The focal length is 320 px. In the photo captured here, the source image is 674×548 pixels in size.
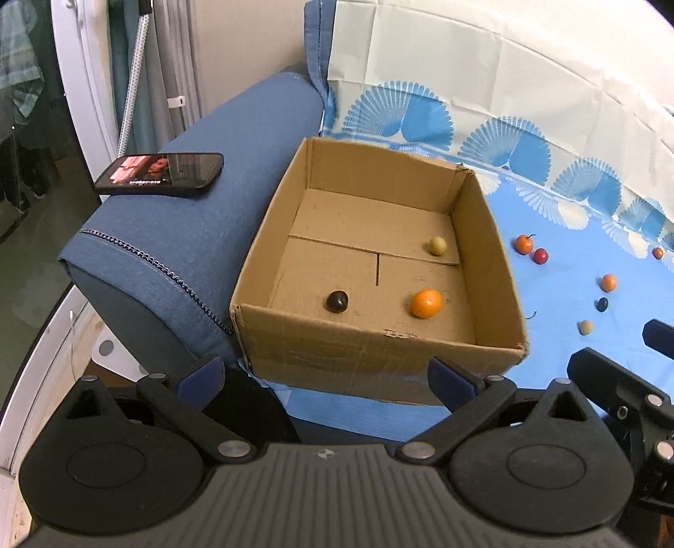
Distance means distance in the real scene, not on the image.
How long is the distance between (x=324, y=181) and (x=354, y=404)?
362mm

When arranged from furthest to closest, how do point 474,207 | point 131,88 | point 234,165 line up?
point 131,88, point 474,207, point 234,165

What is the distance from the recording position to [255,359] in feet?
1.021

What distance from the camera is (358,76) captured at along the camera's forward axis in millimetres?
611

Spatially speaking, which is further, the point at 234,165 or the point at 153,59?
the point at 153,59

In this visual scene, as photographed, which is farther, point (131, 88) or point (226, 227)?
point (131, 88)

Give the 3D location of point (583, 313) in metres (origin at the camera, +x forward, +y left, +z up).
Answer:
(0.430, -0.464, -0.057)

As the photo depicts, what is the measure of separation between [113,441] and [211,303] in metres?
0.254

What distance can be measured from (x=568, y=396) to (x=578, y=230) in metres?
0.764

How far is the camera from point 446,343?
246 mm

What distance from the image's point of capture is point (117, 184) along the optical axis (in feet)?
0.939

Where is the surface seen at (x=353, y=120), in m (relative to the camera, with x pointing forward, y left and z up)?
(0.678, -0.060, 0.387)

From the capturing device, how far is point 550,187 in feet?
2.194

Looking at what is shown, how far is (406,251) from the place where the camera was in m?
0.458

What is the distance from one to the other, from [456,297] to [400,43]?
22.83 inches

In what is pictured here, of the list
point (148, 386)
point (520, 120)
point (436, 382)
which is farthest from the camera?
point (520, 120)

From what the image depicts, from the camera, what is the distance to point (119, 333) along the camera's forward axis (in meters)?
0.313

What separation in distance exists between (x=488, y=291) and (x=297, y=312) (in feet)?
0.779

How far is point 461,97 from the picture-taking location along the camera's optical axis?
1.953ft

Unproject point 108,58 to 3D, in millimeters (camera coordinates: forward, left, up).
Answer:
(542, 623, 632)

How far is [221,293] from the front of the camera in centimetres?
31.1

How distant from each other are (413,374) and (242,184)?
29.0cm

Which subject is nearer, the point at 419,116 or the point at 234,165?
the point at 234,165
